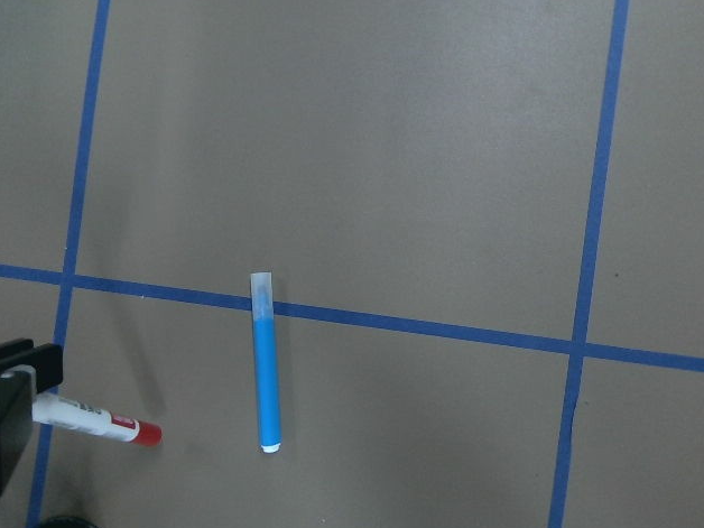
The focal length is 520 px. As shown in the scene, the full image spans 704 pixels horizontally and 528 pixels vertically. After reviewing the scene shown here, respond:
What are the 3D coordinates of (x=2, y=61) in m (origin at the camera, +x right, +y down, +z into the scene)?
(-0.284, -0.165, 0.420)

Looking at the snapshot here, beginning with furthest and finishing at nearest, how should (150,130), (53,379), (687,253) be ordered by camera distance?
(150,130), (687,253), (53,379)

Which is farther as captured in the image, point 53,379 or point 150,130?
point 150,130

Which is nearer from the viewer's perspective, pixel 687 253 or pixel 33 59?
pixel 687 253

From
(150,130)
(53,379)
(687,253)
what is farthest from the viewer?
(150,130)

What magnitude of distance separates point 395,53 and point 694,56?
22.0cm

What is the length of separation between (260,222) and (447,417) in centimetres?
20.4

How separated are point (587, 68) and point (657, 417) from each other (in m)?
0.260

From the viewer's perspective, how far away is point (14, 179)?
1.364 feet

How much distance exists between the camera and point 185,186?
0.404 meters

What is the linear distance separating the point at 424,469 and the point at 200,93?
0.335 metres

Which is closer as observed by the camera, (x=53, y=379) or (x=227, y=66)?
(x=53, y=379)

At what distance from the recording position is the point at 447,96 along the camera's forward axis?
15.37 inches

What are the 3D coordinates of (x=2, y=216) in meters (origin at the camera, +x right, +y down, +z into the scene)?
(-0.281, -0.038, 0.415)

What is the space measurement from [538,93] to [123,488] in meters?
0.437

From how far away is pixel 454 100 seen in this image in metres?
0.390

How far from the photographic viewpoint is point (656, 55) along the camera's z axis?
379 mm

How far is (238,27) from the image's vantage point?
1.329 ft

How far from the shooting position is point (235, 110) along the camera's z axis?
40.3 centimetres

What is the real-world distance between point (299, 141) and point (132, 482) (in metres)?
0.294

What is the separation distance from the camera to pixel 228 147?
1.321 feet

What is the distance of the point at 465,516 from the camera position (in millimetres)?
380

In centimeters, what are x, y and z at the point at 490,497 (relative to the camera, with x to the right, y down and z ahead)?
(10.2, 17.2, 37.9)
